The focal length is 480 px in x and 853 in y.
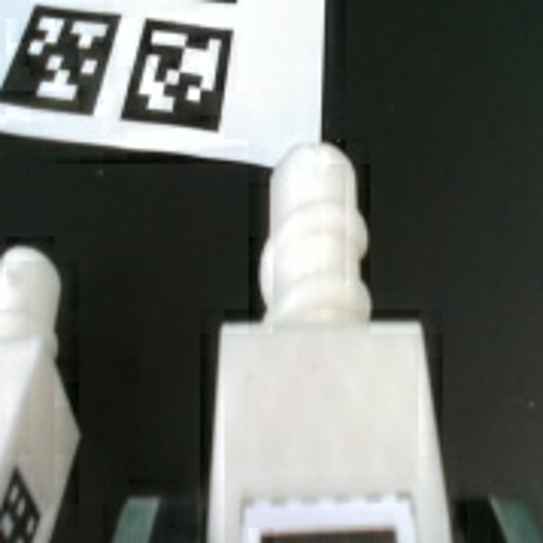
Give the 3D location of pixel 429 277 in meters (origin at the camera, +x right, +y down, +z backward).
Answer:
(0.069, 0.001, -0.206)

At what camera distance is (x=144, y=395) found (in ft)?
0.611

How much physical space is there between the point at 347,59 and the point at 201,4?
0.085 m

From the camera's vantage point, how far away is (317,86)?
252 mm

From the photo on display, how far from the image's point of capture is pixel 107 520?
169 millimetres

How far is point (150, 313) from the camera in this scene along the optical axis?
0.200m

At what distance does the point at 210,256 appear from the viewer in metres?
0.211

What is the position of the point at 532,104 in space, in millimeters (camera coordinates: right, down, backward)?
(138, -50, -247)

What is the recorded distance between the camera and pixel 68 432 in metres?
0.172

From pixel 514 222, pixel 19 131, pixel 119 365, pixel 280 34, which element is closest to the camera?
pixel 119 365

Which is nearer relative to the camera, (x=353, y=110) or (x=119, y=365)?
(x=119, y=365)

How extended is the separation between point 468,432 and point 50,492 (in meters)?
0.150

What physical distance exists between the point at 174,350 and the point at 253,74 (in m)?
0.103

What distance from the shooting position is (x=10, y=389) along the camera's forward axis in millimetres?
147

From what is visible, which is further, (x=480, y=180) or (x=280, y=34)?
(x=280, y=34)

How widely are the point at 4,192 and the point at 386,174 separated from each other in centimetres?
17.5

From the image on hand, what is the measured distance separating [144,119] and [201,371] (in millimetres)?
90

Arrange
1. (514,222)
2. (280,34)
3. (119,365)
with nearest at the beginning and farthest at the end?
1. (119,365)
2. (514,222)
3. (280,34)

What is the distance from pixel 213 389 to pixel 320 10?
5.95 inches

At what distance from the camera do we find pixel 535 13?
277mm

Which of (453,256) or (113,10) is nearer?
(453,256)

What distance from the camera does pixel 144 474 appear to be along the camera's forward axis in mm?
175

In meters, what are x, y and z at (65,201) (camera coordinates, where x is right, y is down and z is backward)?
(-0.092, -0.018, -0.223)
